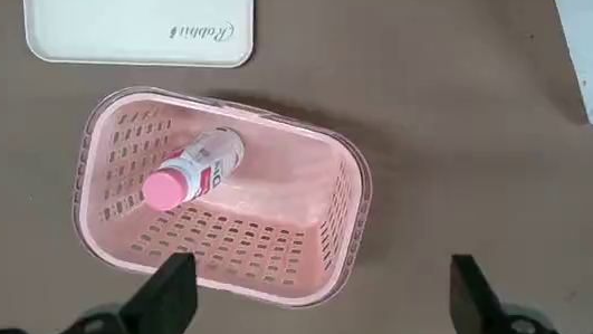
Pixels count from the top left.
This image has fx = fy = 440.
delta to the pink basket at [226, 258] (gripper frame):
14.3 cm left, 15.8 cm down, 33.6 cm forward
